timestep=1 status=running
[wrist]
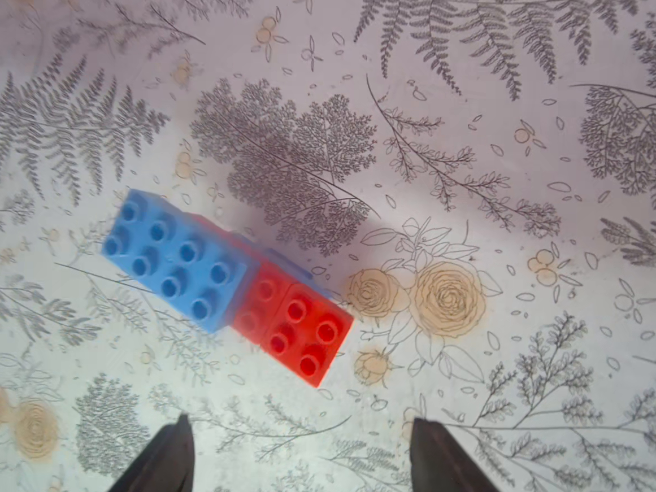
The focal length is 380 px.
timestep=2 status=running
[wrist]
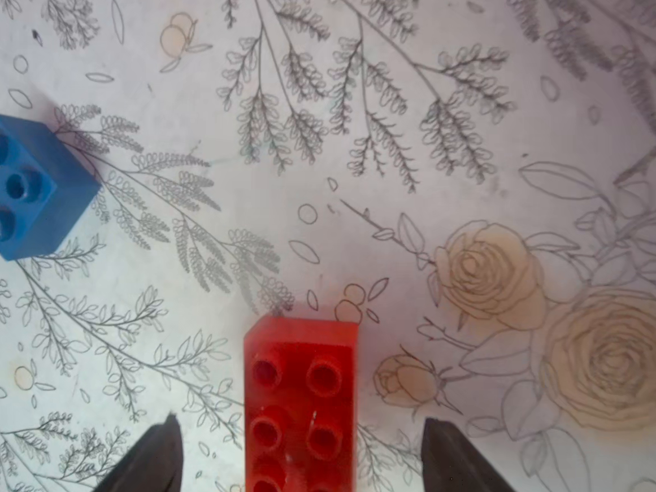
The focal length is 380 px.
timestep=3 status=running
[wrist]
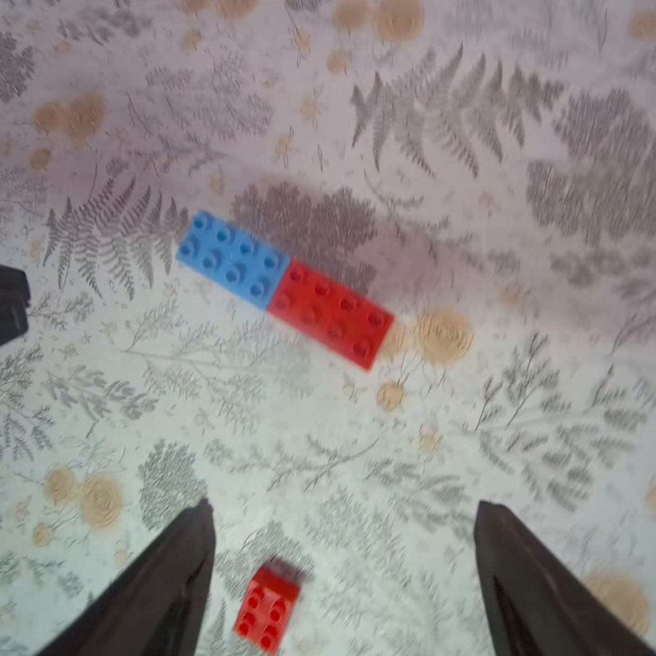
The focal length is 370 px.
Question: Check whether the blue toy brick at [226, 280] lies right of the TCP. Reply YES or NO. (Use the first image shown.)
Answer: NO

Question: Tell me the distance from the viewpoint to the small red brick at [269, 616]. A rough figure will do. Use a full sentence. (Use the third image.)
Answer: The range from the camera to the small red brick at [269, 616] is 23 cm.

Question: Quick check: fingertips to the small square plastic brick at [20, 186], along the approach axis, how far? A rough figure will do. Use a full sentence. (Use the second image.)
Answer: The fingertips would draw even with the small square plastic brick at [20, 186] after a forward move of 5 cm.

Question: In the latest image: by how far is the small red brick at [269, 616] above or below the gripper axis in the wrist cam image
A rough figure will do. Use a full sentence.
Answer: In the tool frame, the up-or-down offset from the tool line to the small red brick at [269, 616] is 17 cm down.

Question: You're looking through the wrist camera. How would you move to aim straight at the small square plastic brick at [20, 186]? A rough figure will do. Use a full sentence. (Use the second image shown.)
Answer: To point right at the small square plastic brick at [20, 186], I need to shift 9 cm to the left and 5 cm up.

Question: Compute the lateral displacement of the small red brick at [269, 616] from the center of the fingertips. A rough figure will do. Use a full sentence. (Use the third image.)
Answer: Measured left/right from the fingertips, the small red brick at [269, 616] sits 5 cm to the left.

